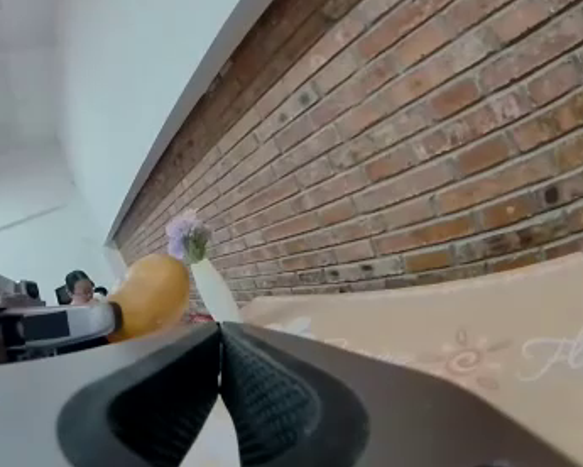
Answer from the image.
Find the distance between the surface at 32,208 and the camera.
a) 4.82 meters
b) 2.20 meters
b
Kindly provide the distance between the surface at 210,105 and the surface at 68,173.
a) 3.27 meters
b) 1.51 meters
a
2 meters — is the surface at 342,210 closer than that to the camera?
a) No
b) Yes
b
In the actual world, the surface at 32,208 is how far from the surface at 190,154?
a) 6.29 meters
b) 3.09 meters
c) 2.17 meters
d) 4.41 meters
b
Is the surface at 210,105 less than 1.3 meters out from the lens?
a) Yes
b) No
a
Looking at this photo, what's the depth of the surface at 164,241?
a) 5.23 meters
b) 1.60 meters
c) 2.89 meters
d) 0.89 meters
b
